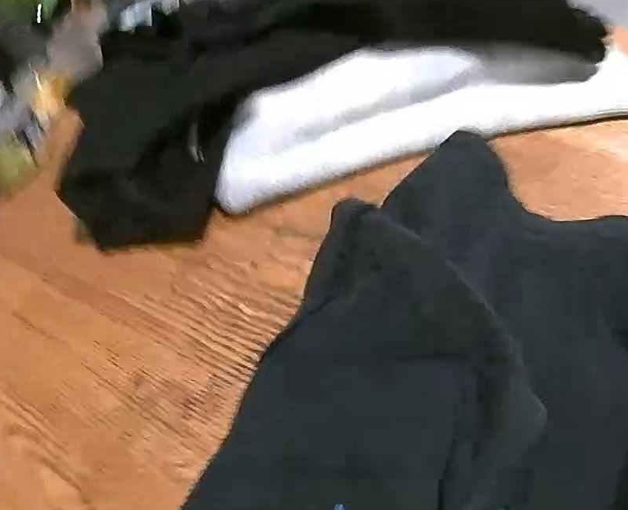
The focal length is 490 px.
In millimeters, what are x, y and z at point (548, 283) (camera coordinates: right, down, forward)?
(98, 9, 187)

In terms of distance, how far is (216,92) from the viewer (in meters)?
0.316

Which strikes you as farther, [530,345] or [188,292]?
[188,292]

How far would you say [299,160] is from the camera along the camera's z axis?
1.033ft

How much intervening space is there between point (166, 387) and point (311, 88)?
212mm

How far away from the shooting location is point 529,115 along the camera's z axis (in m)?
0.303

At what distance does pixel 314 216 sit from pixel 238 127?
85 millimetres

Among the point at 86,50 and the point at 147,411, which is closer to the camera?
the point at 147,411

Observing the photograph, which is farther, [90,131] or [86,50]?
[86,50]

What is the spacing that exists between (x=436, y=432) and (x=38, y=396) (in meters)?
0.276

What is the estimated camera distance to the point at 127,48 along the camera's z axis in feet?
1.309

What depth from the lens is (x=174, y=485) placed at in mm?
220

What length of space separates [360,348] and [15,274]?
36.7 centimetres

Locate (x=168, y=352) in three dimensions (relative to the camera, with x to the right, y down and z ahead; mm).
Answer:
(-88, 53, 277)

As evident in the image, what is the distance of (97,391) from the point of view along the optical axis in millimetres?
277

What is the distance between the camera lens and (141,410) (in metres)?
0.258

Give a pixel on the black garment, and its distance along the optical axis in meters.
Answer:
[408, 389], 0.188 meters

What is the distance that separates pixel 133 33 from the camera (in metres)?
0.398

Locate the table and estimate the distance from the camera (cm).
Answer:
(94, 349), 30.0 cm

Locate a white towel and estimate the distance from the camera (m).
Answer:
(408, 113), 0.313 m
